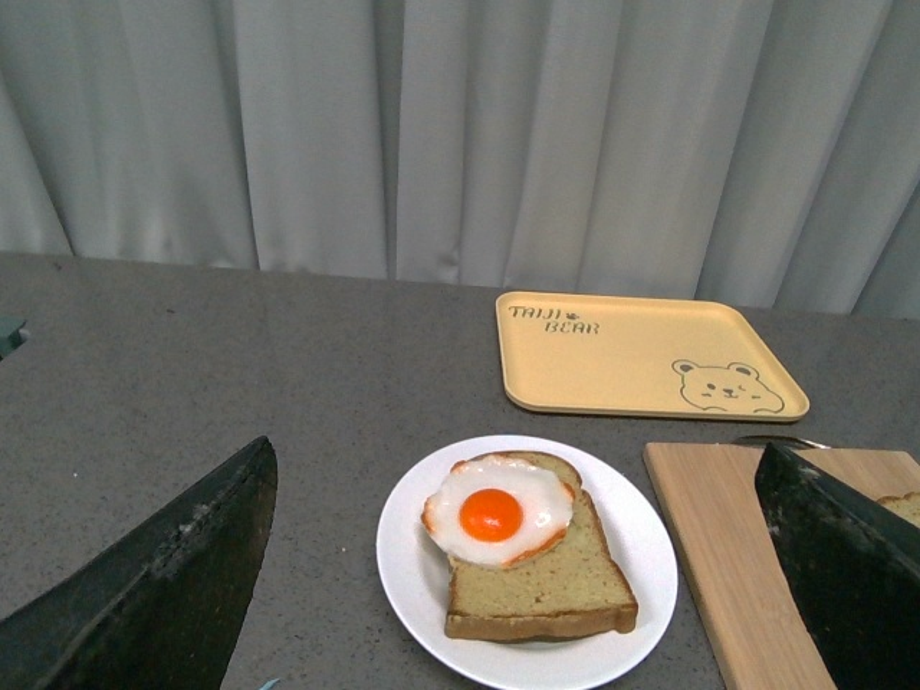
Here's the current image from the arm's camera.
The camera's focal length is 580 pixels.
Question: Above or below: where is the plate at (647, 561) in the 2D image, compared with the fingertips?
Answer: below

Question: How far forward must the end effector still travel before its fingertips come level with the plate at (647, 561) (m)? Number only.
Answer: 0.180

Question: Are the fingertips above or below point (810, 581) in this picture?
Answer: above

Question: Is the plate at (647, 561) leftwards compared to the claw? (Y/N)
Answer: N

